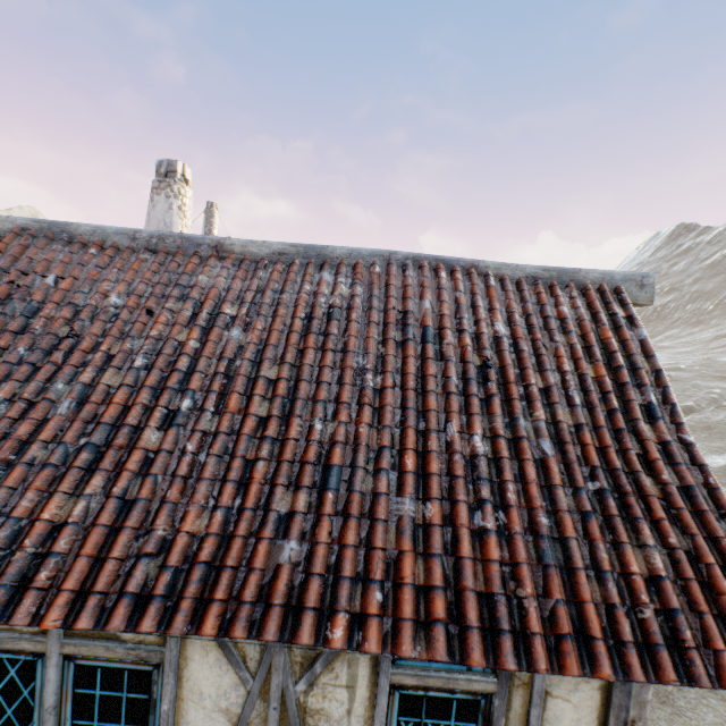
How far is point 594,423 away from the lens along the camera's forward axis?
3.39 m

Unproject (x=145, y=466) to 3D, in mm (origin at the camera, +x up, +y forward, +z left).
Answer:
(-836, 2924, 1750)

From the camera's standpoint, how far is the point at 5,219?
4.51m

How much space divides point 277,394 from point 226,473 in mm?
808

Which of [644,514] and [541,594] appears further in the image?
[644,514]

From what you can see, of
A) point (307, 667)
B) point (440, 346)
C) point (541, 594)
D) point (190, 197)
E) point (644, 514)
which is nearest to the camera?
point (541, 594)

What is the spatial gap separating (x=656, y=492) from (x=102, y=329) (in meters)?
5.39

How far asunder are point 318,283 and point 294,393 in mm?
1516

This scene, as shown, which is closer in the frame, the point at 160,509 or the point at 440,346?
the point at 160,509

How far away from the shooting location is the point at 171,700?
106 inches

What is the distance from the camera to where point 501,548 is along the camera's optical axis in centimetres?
270

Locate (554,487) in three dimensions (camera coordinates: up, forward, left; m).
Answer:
(-1.02, 2.98, -1.57)

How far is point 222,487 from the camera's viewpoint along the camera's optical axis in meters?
2.83

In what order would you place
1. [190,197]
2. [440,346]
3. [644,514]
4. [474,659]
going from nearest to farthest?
[474,659]
[644,514]
[440,346]
[190,197]

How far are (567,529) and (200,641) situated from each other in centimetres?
289

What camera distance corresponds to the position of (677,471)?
3127 millimetres

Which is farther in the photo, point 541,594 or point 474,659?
point 541,594

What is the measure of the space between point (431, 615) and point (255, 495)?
149cm

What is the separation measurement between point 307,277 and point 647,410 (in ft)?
12.4

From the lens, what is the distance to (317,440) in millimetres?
3115

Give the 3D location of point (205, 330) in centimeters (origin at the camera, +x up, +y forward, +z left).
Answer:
(34, 382, 165)

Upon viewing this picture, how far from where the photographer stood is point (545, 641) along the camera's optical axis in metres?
2.37

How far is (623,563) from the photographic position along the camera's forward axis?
2668 millimetres
